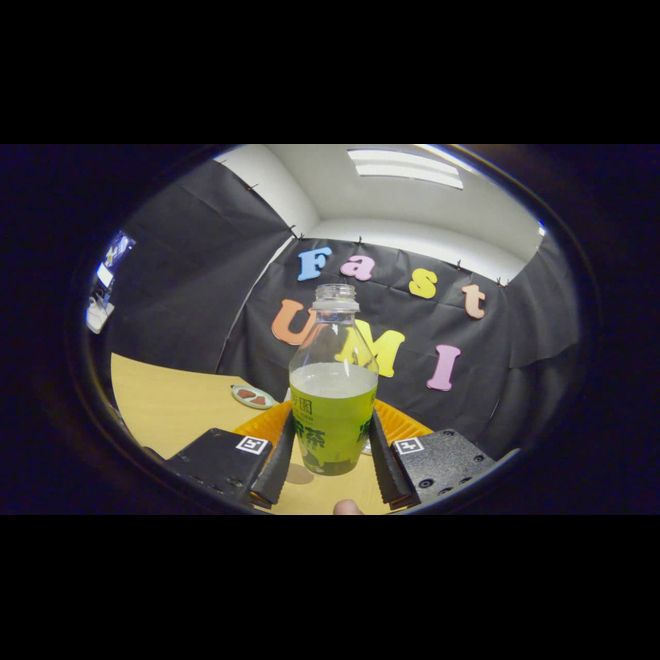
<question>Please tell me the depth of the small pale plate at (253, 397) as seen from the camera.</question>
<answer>Approximately 25 inches.</answer>
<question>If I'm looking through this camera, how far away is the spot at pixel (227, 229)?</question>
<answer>Approximately 28 inches.</answer>
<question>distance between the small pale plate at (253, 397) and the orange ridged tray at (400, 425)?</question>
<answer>Approximately 29 inches.</answer>
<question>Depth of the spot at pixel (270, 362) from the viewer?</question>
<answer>Approximately 35 inches.</answer>
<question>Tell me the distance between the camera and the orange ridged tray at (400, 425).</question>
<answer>Approximately 4 inches.</answer>
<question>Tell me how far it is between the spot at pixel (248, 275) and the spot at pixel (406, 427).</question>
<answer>Approximately 50 inches.</answer>
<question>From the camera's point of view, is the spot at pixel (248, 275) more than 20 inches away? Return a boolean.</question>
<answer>True</answer>
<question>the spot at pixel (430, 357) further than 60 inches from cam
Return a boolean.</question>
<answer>False</answer>
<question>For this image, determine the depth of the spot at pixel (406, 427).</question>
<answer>Approximately 3 inches.</answer>
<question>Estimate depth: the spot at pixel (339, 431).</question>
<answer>Approximately 4 inches.</answer>
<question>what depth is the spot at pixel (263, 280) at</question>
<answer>Approximately 43 inches.</answer>
